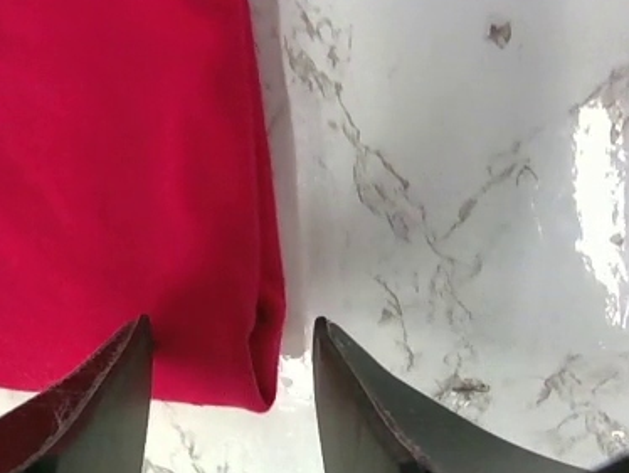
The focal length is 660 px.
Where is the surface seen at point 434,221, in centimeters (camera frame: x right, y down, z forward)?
(2.6, -0.3, 15.1)

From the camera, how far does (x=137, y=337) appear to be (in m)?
0.130

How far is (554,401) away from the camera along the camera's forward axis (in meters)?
0.156

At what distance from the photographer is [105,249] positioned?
0.159 m

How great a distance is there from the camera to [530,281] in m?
0.150

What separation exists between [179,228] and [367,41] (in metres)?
0.059

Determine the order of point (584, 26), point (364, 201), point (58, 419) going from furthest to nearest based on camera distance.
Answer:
1. point (364, 201)
2. point (584, 26)
3. point (58, 419)

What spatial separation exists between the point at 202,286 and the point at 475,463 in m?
0.091

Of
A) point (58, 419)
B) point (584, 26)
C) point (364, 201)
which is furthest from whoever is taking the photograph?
point (364, 201)

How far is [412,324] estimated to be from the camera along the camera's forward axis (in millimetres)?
160

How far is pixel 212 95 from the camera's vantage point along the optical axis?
14.3cm

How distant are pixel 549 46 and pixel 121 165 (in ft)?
0.315

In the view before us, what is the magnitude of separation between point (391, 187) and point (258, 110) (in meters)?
0.035

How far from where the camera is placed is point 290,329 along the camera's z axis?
0.551 ft

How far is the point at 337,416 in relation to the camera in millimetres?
112

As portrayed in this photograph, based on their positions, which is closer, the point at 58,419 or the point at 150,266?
the point at 58,419

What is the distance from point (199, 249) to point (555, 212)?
78 mm

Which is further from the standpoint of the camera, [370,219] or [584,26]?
[370,219]

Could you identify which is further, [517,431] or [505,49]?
[517,431]

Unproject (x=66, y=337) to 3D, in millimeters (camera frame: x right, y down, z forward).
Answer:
(-65, 26, 166)

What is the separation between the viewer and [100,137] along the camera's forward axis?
154mm

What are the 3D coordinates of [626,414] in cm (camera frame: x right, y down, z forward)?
(6.9, 4.0, 15.3)
